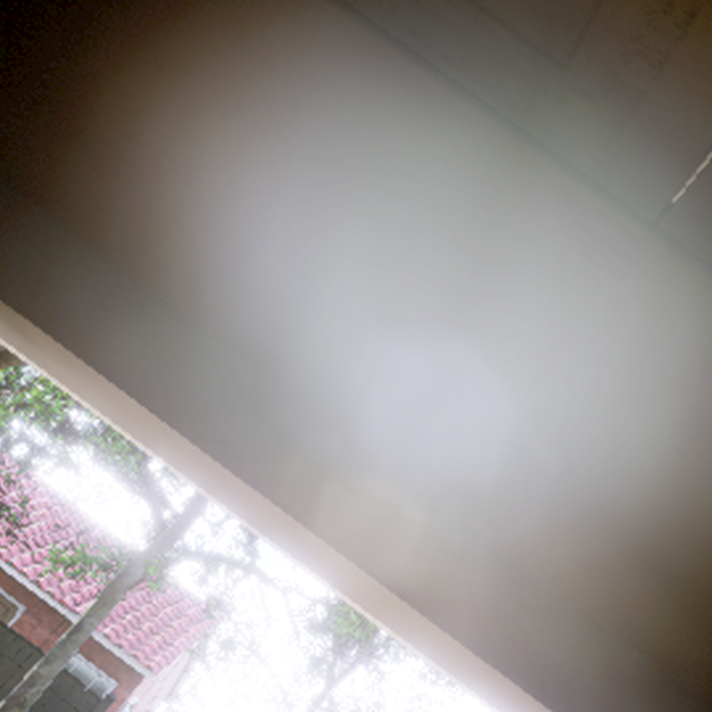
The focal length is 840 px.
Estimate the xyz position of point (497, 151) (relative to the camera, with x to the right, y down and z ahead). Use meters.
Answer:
(0.21, -0.29, 1.27)

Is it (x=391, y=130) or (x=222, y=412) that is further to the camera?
(x=391, y=130)

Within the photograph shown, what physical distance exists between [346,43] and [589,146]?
1.26ft

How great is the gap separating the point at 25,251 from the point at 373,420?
46 centimetres

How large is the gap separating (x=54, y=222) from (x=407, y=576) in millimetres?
610

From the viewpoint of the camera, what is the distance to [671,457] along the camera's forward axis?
1.09m

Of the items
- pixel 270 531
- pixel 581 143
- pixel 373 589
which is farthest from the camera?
pixel 581 143

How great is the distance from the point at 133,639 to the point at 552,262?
87.7 ft

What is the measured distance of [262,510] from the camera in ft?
3.33

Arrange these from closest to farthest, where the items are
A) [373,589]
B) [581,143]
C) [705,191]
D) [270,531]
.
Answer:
[373,589] < [270,531] < [705,191] < [581,143]

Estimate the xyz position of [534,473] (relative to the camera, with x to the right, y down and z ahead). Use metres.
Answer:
(0.23, 0.15, 1.05)

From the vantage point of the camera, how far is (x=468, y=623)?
938 mm

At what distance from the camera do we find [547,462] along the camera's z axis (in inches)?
41.7

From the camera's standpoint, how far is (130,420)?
1080 mm

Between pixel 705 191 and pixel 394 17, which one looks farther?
pixel 394 17

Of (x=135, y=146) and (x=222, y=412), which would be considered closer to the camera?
(x=222, y=412)

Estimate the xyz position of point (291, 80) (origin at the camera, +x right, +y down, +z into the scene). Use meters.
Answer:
(-0.09, -0.38, 1.27)

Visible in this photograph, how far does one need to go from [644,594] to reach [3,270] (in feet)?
2.85

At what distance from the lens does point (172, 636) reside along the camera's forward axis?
2712 cm

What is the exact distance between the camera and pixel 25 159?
1.14 meters

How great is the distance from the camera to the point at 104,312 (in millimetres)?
1046

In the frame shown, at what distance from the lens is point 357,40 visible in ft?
4.33

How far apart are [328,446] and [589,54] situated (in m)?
0.61
